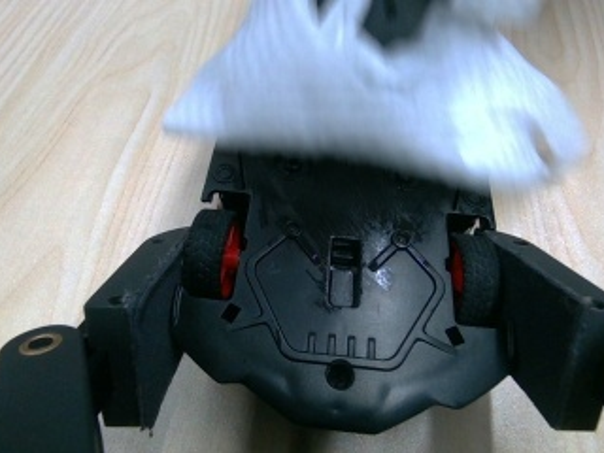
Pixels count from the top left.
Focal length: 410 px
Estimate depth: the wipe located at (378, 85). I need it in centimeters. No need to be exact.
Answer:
About 8 cm.
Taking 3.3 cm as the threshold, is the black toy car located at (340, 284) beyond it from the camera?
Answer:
Yes.
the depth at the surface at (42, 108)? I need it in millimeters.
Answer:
About 163 mm.
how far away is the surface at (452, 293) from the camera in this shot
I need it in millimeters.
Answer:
About 76 mm.
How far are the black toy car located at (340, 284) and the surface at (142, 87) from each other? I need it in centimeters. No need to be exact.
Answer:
About 13 cm.
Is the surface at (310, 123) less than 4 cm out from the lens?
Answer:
No.
